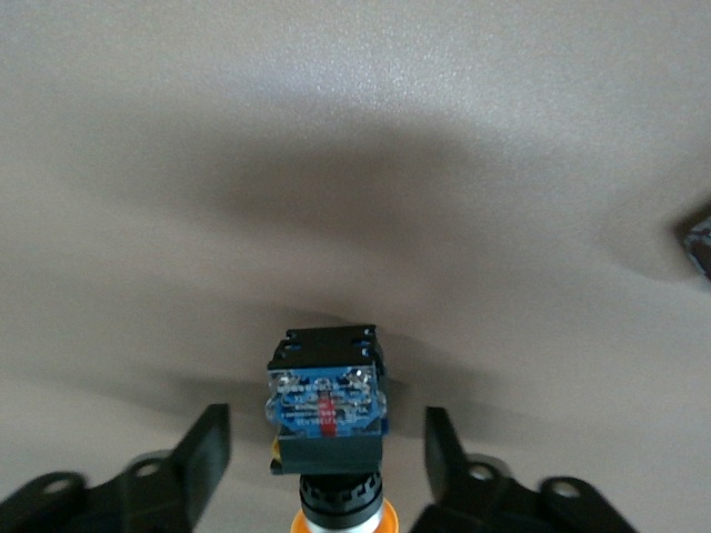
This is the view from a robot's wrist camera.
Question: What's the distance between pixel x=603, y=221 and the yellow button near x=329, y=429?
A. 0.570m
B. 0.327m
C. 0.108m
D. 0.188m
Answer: C. 0.108m

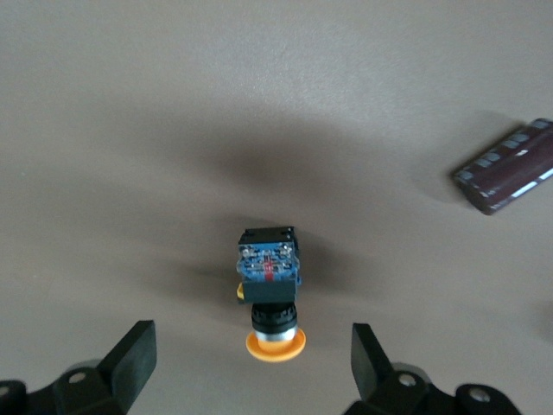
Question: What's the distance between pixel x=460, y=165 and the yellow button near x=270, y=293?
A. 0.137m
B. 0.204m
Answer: A. 0.137m

